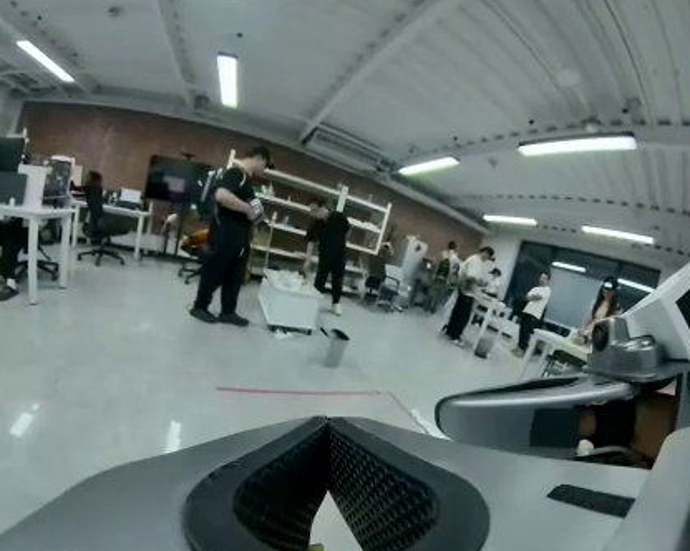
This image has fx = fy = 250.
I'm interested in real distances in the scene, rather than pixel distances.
If I drew a straight line from the point at (544,251) to the point at (249,316), how long would it be? A rough figure will do. Use a full sentence.
The distance of the point at (544,251) from the point at (249,316) is about 20ft.
So how far away from us is the point at (544,251) in this picture? A rough figure will do. Tell me briefly.
The depth of the point at (544,251) is 17ft.
Judging from the image, how far is the point at (93,334) from the point at (471,334)? A rough figure will do. Use a full sentence.
The distance separating the point at (93,334) and the point at (471,334) is roughly 18ft.
For the point at (93,334) and the point at (203,123), which is farther from the camera? Use a full sentence.
Comparing the point at (93,334) with the point at (203,123), the object at greater depth is the point at (203,123).
